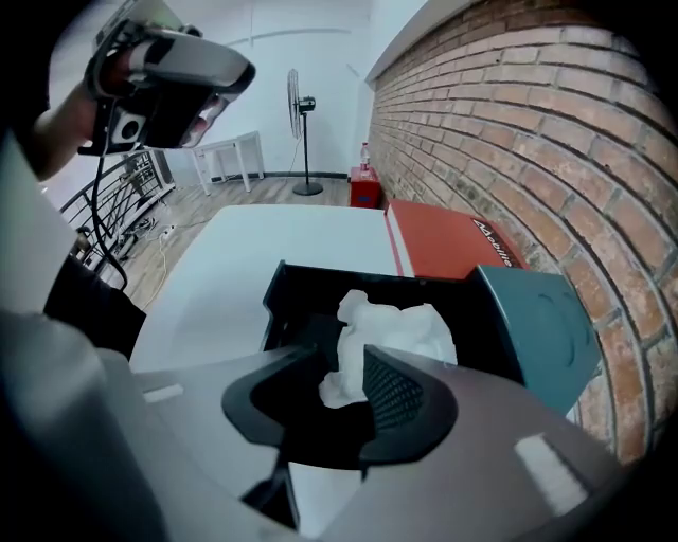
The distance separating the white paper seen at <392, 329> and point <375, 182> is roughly 108.0 centimeters.
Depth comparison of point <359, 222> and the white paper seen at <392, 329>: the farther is point <359, 222>.
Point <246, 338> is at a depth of 13.2 centimeters.
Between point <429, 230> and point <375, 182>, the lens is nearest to point <429, 230>.
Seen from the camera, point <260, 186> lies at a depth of 204.2 centimeters.
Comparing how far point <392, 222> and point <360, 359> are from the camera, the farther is point <392, 222>.
